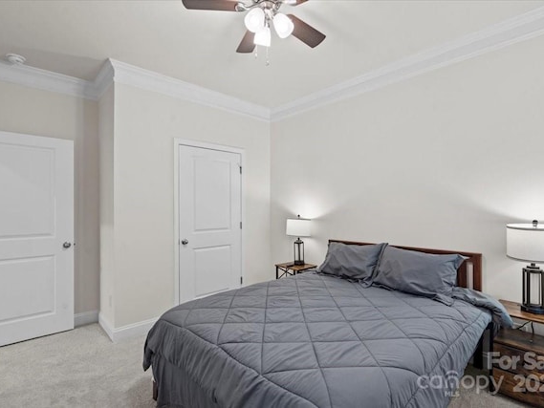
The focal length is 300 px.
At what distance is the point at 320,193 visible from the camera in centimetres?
372

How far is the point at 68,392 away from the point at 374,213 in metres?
3.02

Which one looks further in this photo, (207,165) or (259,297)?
(207,165)

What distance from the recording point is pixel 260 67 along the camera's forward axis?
9.92 feet

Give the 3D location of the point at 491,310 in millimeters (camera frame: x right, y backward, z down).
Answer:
(1546, -2047, 746)

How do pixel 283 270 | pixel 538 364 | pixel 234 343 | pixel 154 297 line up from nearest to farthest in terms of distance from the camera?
1. pixel 234 343
2. pixel 538 364
3. pixel 154 297
4. pixel 283 270

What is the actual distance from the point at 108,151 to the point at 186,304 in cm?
196

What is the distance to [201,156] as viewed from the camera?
365 cm

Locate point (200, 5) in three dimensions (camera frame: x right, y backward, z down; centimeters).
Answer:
(-41, -172, -114)

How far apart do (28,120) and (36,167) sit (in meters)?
0.50

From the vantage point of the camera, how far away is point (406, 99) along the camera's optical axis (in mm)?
2905

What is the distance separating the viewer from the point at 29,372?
2.42 meters

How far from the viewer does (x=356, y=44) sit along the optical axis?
2.56m

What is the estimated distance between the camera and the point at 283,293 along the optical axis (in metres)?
2.30

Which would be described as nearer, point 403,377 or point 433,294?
point 403,377

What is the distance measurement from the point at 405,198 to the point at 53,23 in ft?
11.0

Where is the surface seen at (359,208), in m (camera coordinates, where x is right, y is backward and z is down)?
(0.98, -3.32, 0.05)

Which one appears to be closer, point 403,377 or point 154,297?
point 403,377

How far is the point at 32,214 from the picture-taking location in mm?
3053

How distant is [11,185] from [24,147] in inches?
15.5

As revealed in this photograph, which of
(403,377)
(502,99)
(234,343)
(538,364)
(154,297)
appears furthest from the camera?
(154,297)

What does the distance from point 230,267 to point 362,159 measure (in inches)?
84.7

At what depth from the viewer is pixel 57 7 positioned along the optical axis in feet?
7.02
